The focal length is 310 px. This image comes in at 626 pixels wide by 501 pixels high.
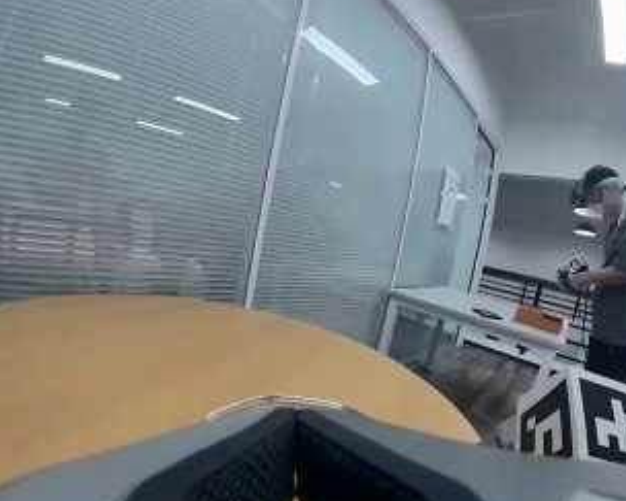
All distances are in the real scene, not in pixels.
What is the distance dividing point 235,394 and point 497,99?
3.99m

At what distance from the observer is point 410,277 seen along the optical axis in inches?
86.31

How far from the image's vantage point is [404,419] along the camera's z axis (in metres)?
0.47

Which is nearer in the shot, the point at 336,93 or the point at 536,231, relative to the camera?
the point at 336,93

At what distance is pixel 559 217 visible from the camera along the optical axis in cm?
331.0

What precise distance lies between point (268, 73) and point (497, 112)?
3222 millimetres

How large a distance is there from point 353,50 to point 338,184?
2.216ft

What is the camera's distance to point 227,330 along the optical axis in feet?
2.43

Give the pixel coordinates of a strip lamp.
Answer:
[612, 3]

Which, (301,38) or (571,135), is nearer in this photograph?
(301,38)

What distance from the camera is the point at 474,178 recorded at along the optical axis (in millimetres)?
2898

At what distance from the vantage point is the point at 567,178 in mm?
2920

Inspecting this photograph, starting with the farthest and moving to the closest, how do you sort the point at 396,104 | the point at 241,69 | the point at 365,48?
the point at 396,104 > the point at 365,48 > the point at 241,69

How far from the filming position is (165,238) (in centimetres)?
93.6

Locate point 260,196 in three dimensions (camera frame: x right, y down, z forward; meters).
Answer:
(-0.200, -0.207, 1.167)

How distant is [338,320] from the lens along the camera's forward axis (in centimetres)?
166.5

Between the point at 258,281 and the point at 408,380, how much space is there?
74.1 cm

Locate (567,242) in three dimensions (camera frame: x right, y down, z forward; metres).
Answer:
(3.092, -0.116, 3.229)
